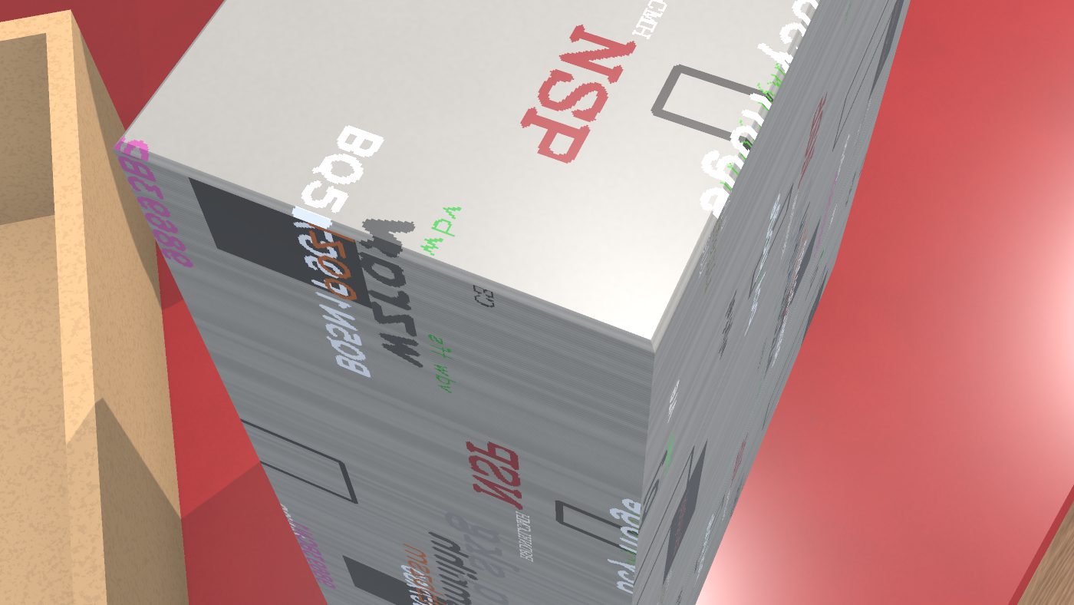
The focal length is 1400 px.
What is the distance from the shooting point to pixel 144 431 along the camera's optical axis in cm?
33.6

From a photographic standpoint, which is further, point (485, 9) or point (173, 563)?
point (173, 563)

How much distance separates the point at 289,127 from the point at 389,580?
0.380 feet

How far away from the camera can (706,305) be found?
0.525ft

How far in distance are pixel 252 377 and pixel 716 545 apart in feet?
0.57

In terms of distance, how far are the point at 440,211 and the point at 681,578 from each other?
14.6 cm

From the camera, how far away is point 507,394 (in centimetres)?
15.9

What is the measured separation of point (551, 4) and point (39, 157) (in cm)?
26.4

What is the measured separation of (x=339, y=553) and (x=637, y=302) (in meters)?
0.12

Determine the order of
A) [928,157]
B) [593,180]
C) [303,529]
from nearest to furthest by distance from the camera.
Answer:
[593,180]
[303,529]
[928,157]

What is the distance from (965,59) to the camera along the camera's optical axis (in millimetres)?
430

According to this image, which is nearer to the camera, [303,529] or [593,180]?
[593,180]

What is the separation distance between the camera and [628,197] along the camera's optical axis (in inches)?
5.71

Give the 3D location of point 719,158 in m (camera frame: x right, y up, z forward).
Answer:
(0.019, 0.015, 0.147)

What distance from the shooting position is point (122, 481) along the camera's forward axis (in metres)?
0.30

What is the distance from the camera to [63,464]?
364mm

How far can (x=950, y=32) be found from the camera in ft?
1.43

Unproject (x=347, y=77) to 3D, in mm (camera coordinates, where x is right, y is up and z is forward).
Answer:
(-21, 25, 154)

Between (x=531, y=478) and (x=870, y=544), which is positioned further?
(x=870, y=544)

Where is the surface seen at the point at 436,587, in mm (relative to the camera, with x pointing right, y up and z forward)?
(-17, -48, 236)

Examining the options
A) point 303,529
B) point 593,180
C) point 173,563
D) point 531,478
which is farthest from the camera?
point 173,563

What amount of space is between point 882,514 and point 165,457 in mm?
183

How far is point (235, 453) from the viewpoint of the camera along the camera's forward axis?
1.207 ft
